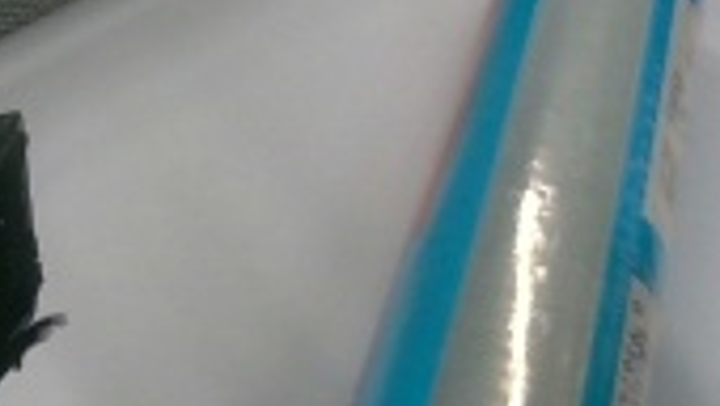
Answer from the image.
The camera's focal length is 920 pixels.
> Say how far pixel (671, 10) is from the roll at (518, 315). I need it in inches. Answer in a sentence.
My estimate is 4 in.
> hey which is further back, the roll at (518, 315) or pixel (510, 82)
Answer in a sentence.
The farther one is pixel (510, 82).
> Give me the direct distance from pixel (535, 14) to pixel (544, 319). I need it in inches. Tell me briefly.
About 3 in apart.
> What's the front-to-back distance from pixel (544, 319) to pixel (124, 217), relative to the camera? I need it in inches. Answer in a sentence.
Pixel (124, 217) is farther by 3 in.
> the depth at pixel (218, 188)? I need it in inches. Answer in a sentence.
I'd estimate 10 in.
> Pixel (671, 10): more than 7 in from the lens or not?
Yes.
> How far off is pixel (86, 340) from whoever took this picture? I need it in inches. Answer in a sentence.
Its depth is about 9 in.
> What's the range from the camera to pixel (535, 14)? I need it in inches. Tell me briefly.
Roughly 9 in.
